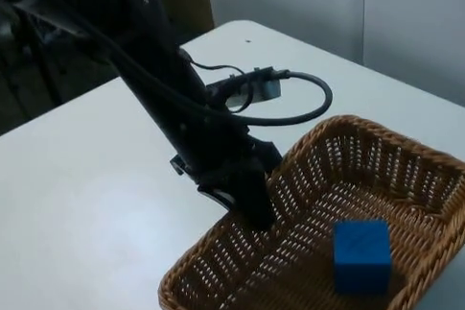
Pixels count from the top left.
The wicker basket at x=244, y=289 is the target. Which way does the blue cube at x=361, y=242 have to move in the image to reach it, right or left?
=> left
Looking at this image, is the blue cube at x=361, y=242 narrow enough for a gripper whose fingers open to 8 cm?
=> yes
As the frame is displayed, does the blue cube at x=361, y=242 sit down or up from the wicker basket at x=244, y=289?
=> up
